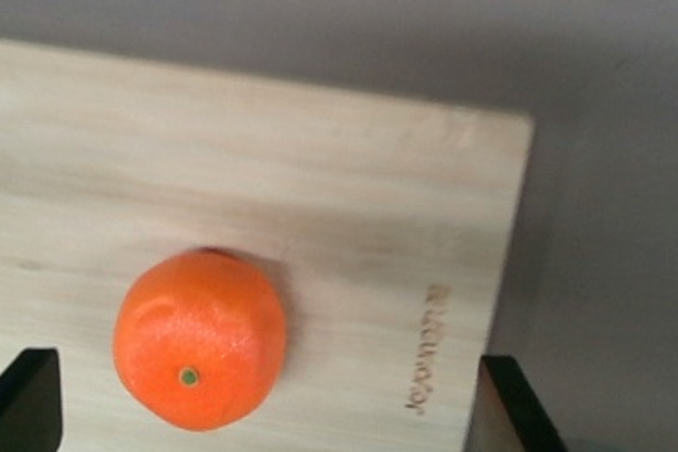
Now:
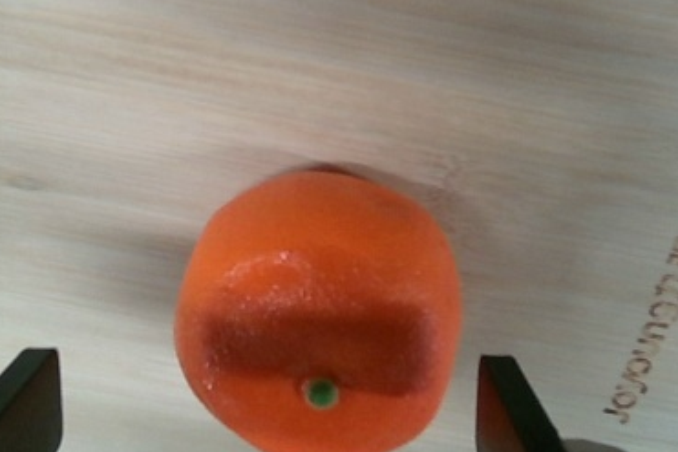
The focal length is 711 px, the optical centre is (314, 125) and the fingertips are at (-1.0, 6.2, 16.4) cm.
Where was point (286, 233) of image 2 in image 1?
[168, 285]
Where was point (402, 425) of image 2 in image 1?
[242, 399]
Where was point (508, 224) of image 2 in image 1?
[324, 281]
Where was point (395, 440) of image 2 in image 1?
[239, 409]
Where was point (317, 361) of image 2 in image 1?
[186, 358]
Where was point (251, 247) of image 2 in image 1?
[150, 295]
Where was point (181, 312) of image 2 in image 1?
[115, 336]
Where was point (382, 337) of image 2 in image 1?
[224, 344]
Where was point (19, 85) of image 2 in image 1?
[26, 206]
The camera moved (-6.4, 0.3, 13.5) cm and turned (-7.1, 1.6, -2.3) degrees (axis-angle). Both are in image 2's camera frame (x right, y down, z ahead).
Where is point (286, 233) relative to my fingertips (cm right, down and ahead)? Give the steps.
Same point in image 1: (168, 285)
Lens distortion: small
Without the rotation = (168, 285) rotated by (7.1, -1.6, 2.3) degrees = (146, 189)
Disparity in x = 146 − 286 = -140 px
Pixels from centre = 146 − 314 = -168 px
Depth = (focal length × move right − pixels from centre × move ahead) / disparity = (711 × (-6.4) − (-168) × 13.5) / (-140) = (-4550.4 − (-2268)) / (-140) = -2282.4 / (-140) = 16.3 cm
Right of the camera = (x − centre x) × depth / focal length = (286 − 314) × 16.3 / 711 = -0.6 cm
Down from the camera = (y − centre y) × depth / focal length = (233 − 125) × 16.3 / 711 = 2.5 cm
Offset = (right, down, depth) − fingertips = (-0.6, 2.5, 16.3) − (-1.0, 6.2, 16.4) = (0.4, -3.7, -0.1) cm
Would the fingertips close on that exact spot? no
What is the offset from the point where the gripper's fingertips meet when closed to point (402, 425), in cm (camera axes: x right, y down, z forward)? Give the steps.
Same point in image 1: (242, 399)
Lens distortion: small
Without the rotation = (242, 399) rotated by (7.1, -1.6, 2.3) degrees = (216, 299)
Disparity in x = 216 − 402 = -186 px
Pixels from centre = 216 − 314 = -98 px
Depth = (focal length × move right − pixels from centre × move ahead) / disparity = (711 × (-6.4) − (-98) × 13.5) / (-186) = (-4550.4 − (-1323)) / (-186) = -3227.4 / (-186) = 17.4 cm
Right of the camera = (x − centre x) × depth / focal length = (402 − 314) × 17.4 / 711 = 2.2 cm
Down from the camera = (y − centre y) × depth / focal length = (425 − 125) × 17.4 / 711 = 7.3 cm
Offset = (right, down, depth) − fingertips = (2.2, 7.3, 17.4) − (-1.0, 6.2, 16.4) = (3.2, 1.1, 1.0) cm
Would the fingertips close on that exact spot? maybe
